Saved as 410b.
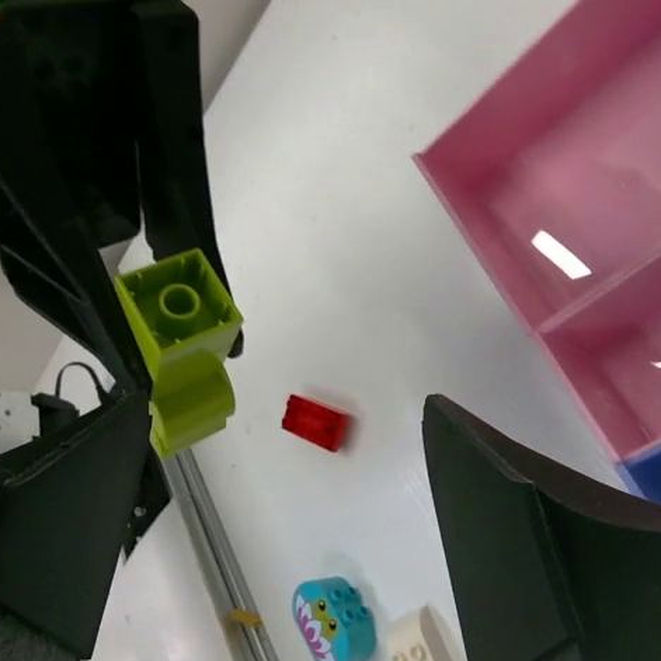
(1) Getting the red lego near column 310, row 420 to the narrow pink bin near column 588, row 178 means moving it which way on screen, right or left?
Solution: right
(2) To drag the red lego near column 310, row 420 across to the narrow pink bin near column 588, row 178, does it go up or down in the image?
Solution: up
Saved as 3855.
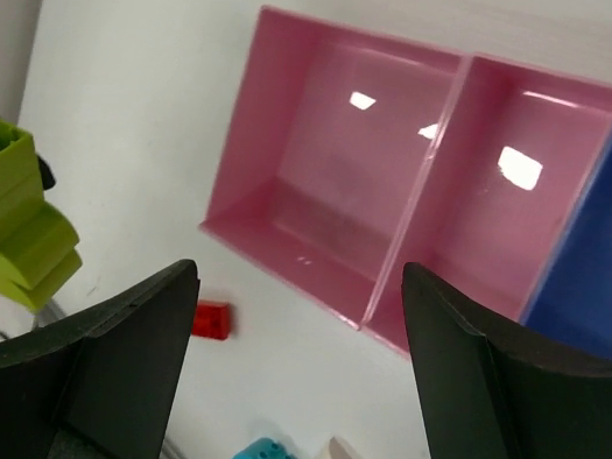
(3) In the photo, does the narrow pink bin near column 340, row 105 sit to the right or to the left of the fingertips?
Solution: right
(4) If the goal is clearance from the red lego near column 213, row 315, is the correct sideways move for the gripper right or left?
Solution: right
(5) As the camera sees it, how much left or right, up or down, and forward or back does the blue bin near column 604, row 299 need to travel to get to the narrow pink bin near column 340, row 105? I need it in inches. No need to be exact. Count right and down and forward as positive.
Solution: [-6, -5, 4]
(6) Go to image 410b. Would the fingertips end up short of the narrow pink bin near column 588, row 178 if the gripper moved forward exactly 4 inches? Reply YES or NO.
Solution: YES.
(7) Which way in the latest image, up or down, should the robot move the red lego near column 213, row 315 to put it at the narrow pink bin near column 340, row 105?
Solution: up
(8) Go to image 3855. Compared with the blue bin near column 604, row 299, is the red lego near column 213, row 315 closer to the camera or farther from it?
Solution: farther
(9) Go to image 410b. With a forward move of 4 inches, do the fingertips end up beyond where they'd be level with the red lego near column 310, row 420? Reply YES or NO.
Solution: NO.
